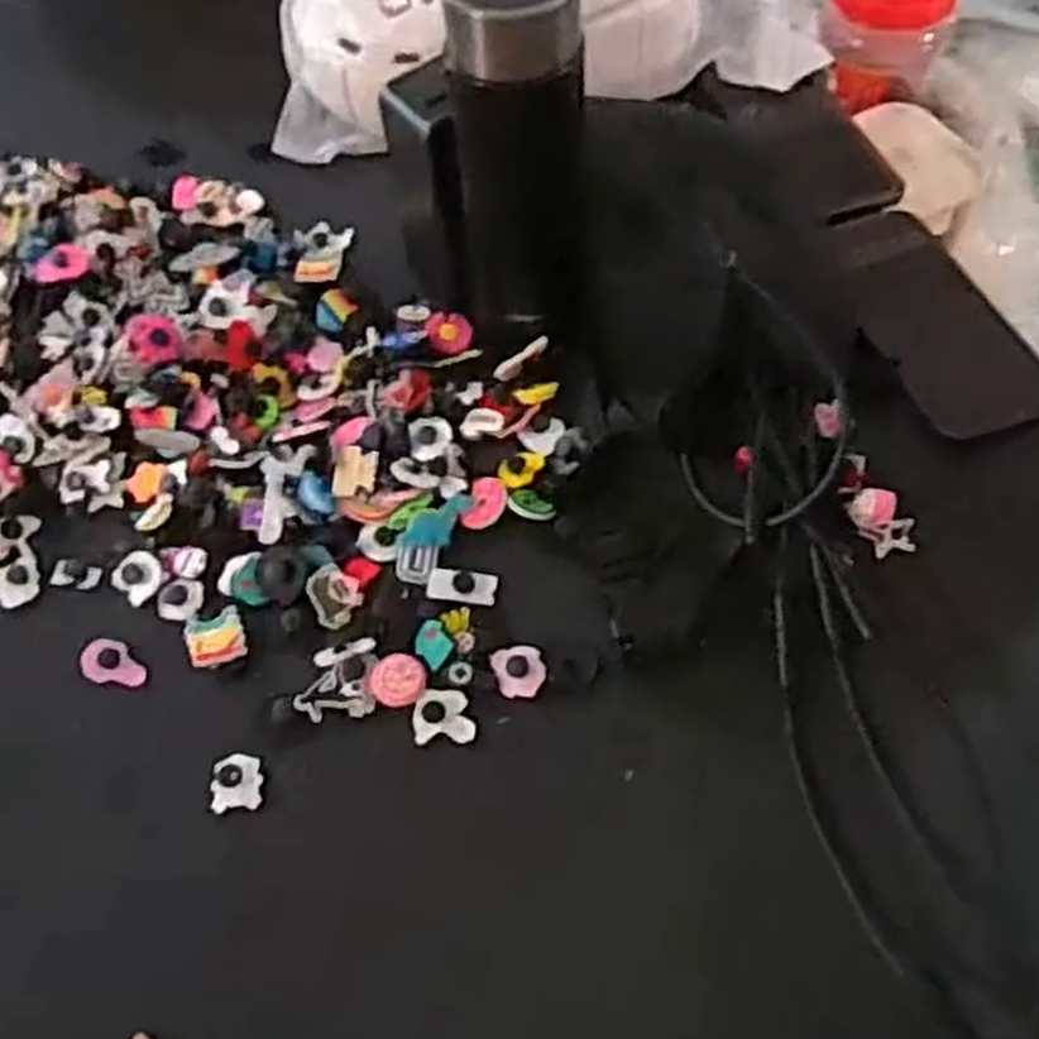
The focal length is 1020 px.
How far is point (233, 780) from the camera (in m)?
0.479
